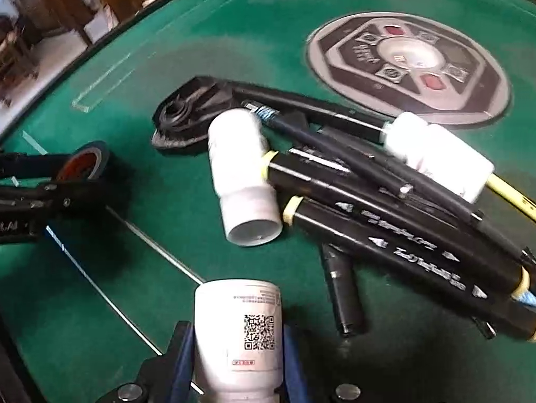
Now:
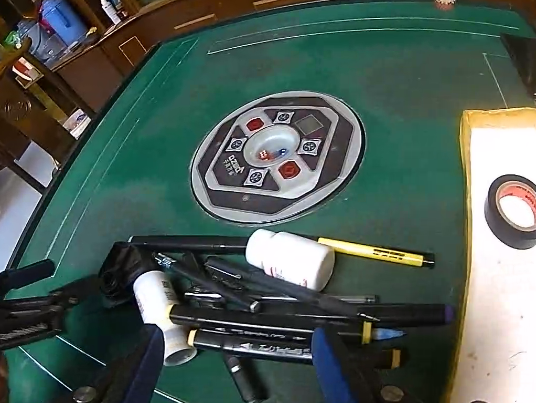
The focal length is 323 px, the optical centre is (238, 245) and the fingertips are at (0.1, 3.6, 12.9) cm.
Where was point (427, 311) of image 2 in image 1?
out of view
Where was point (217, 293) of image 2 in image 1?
[340, 164]
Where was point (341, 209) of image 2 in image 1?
[486, 143]
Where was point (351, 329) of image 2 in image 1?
[511, 270]
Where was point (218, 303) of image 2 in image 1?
[344, 174]
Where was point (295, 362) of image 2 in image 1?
[423, 293]
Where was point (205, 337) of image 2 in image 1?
[312, 211]
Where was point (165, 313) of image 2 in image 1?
[261, 161]
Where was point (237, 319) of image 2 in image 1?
[375, 200]
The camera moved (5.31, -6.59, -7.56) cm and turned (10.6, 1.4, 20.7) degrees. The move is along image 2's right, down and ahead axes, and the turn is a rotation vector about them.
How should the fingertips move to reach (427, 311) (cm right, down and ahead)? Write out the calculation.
In image 1: out of view, so can't triangulate
Depth by eye ≈ 18.8 cm
Right of the camera ≈ 12.8 cm
Down from the camera ≈ 4.5 cm
From the fingertips = (right, down, depth) − fingertips = (12.8, 4.5, 18.8) − (0.1, 3.6, 12.9) = (12.7, 0.9, 5.9) cm
Between the fingers? no
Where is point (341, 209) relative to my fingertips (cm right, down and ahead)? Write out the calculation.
In image 1: (486, 143)
Lens distortion: too large to triangulate
Depth by eye ≈ 26.4 cm
Right of the camera ≈ 8.7 cm
Down from the camera ≈ -3.0 cm
From the fingertips = (right, down, depth) − fingertips = (8.7, -3.0, 26.4) − (0.1, 3.6, 12.9) = (8.6, -6.6, 13.5) cm
Between the fingers? no
